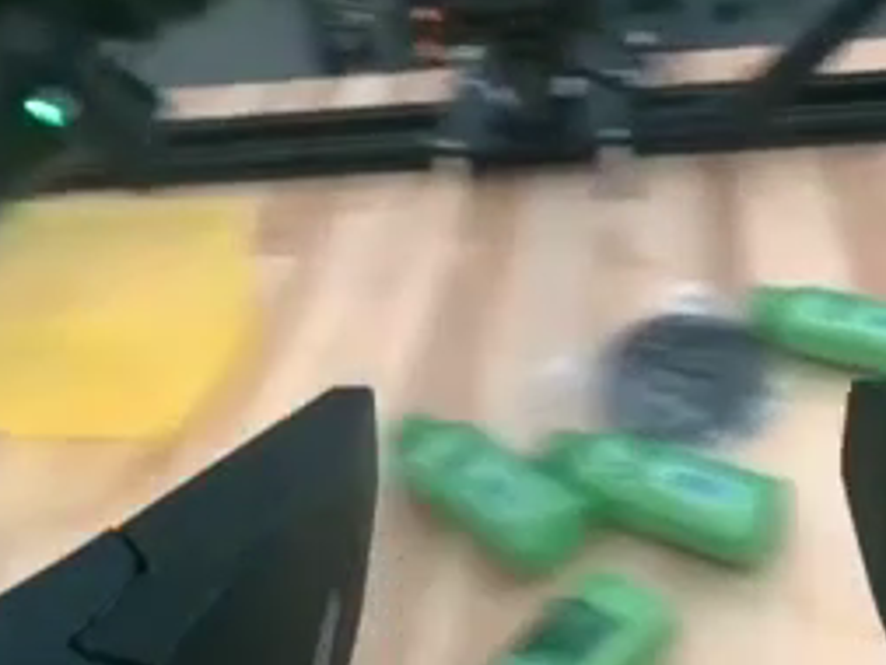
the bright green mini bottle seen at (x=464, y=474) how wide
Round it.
Around 3 cm, I'd say.
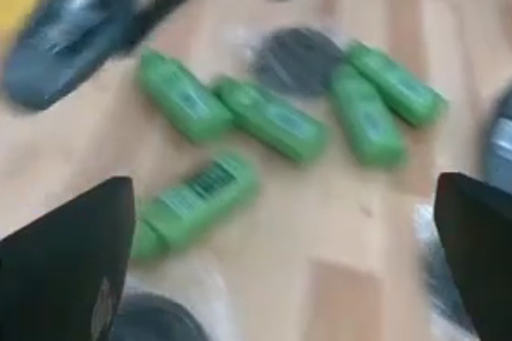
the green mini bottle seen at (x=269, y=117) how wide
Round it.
Around 3 cm, I'd say.
